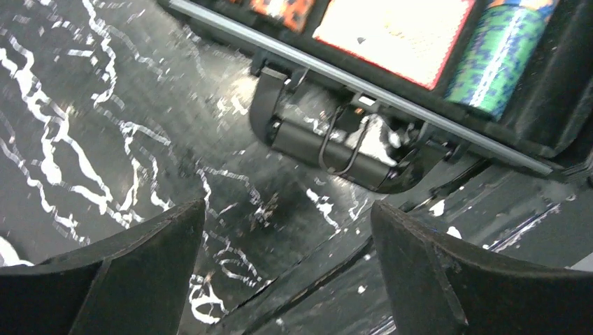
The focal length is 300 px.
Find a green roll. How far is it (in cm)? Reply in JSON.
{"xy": [511, 26], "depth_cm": 19.1}
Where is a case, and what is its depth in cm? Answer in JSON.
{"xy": [538, 139], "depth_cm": 22.6}
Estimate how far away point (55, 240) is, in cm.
24.9
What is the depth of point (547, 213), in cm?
25.4
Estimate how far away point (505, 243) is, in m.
0.257
